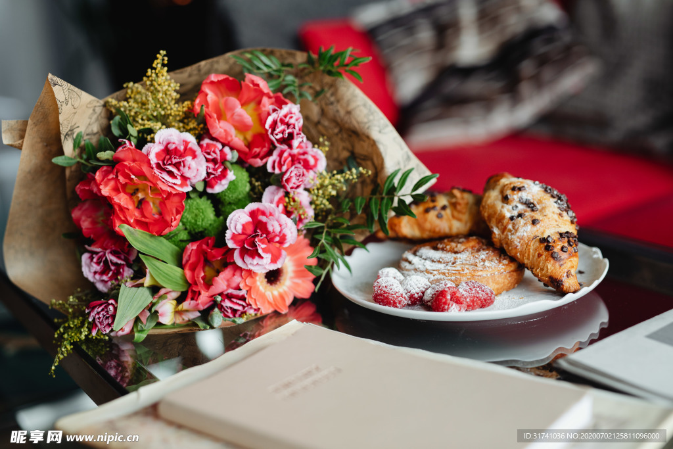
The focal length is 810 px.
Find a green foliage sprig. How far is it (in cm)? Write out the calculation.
Position in the image: (292, 73)
Edge pixels: (245, 71), (370, 59)
Size in pixels = √((370 − 245)² + (71 − 59)²) = 126 px
Actual size ≈ 12.5 cm
Distance from the camera = focal length × actual size / size in pixels = 810 × 12.5 / 126 = 80.4 cm
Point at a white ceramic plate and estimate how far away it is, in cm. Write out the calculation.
Position in the image: (501, 307)
Edge pixels: (332, 281), (592, 288)
Size in pixels = √((592 − 332)² + (288 − 281)²) = 260 px
Actual size ≈ 24.2 cm
Distance from the camera = focal length × actual size / size in pixels = 810 × 24.2 / 260 = 75.4 cm
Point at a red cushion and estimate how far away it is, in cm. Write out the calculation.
Position in the image: (366, 48)
Edge pixels: (317, 20), (398, 113)
Size in pixels = √((398 − 317)² + (113 − 20)²) = 123 px
Actual size ≈ 22.6 cm
Distance from the camera = focal length × actual size / size in pixels = 810 × 22.6 / 123 = 148.8 cm
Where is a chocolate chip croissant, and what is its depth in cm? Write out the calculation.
Position in the image: (533, 228)
Edge pixels: (493, 175), (579, 288)
Size in pixels = √((579 − 493)² + (288 − 175)²) = 142 px
Actual size ≈ 13.0 cm
Distance from the camera = focal length × actual size / size in pixels = 810 × 13.0 / 142 = 74.2 cm
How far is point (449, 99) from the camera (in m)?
1.559
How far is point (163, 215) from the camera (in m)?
0.712
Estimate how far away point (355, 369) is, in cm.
58.1
